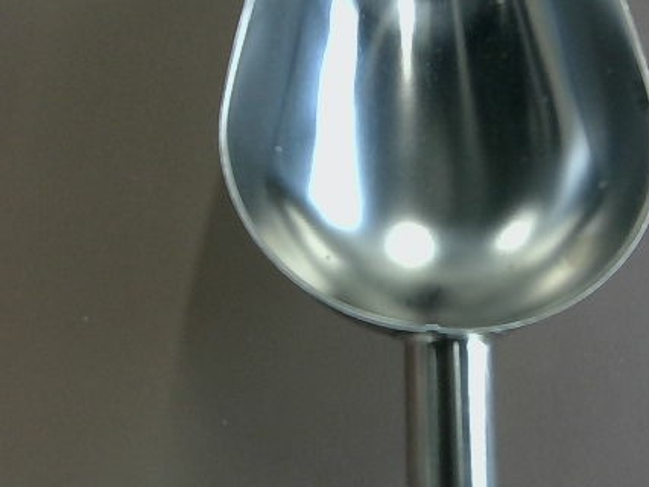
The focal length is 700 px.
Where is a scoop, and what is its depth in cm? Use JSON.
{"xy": [441, 128], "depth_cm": 16.6}
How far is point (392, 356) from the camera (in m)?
0.22
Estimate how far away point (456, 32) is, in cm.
17.1
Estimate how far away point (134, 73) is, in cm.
23.3
